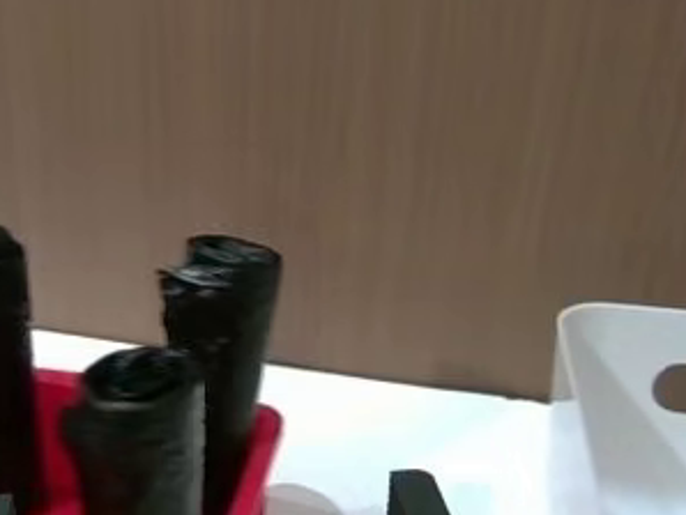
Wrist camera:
Range to the surface at (413, 251)?
About 59.6 cm.
At what distance from the camera does the surface at (24, 178) appear?
About 61.6 cm.
Give the 3D distance separating the surface at (24, 178) and the surface at (40, 373).
About 19.6 cm.
